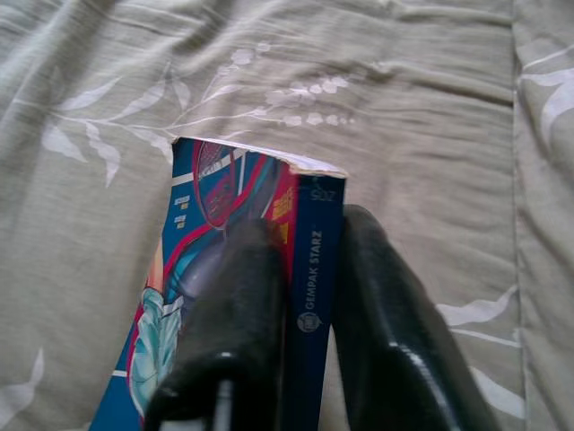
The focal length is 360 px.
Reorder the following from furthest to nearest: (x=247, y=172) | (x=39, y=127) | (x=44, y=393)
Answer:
(x=39, y=127)
(x=44, y=393)
(x=247, y=172)

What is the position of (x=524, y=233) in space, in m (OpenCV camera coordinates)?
(0.154, 0.013, 0.226)

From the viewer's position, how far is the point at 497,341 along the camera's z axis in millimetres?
215

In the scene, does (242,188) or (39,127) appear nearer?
(242,188)

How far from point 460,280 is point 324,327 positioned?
0.601 feet

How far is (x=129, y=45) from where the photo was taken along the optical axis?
0.926ft

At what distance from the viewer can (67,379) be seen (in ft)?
0.671

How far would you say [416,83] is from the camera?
28.2cm

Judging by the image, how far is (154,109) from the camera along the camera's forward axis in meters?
0.268

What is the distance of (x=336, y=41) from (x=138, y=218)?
21.0 cm

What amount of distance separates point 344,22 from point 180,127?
0.165 meters

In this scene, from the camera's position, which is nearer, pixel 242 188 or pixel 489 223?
pixel 242 188

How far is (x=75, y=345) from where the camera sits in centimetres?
21.1

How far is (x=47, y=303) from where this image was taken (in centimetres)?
21.8

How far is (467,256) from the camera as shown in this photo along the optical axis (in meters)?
0.231

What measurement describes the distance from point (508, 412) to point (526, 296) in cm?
6.6

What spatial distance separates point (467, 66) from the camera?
286 mm

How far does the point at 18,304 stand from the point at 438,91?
0.328 metres

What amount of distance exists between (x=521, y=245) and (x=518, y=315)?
44 millimetres

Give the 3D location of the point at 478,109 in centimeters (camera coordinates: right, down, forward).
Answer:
(15.1, -8.0, 27.2)

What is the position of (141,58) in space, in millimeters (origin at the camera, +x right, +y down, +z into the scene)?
(-112, -122, 279)

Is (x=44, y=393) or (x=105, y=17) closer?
(x=44, y=393)

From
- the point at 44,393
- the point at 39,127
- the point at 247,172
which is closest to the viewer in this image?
the point at 247,172
